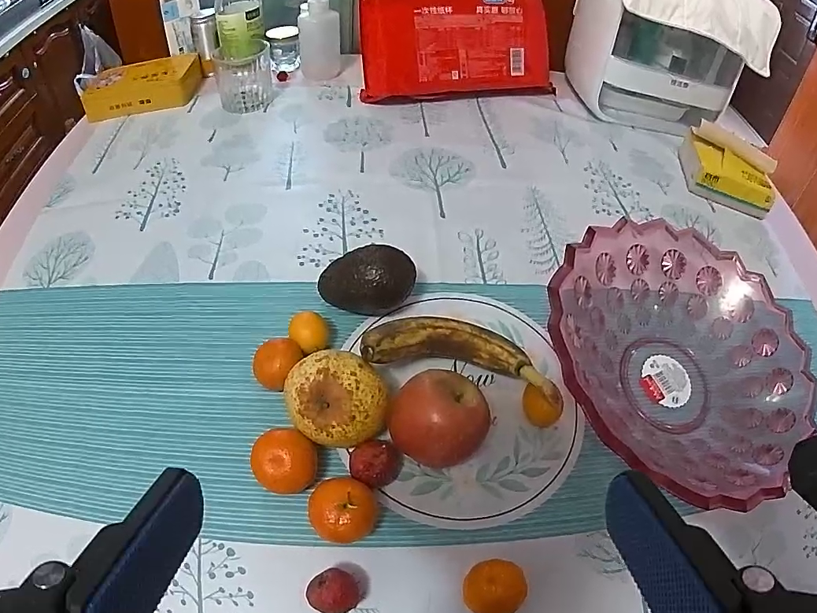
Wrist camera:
Straight-line distance, the apple at column 438, row 419 to the banana at column 457, row 345: 76 millimetres.
Straight-line distance, the white plate at column 481, row 496 to the pear at column 334, row 398: 127 millimetres.
Straight-line distance, the tangerine at column 495, row 587 to the small red fruit at column 334, row 588: 99 millimetres.
The span of the pear from edge to edge is 67 millimetres.
A grasp on the apple requires a jaw opening of about 67 millimetres.
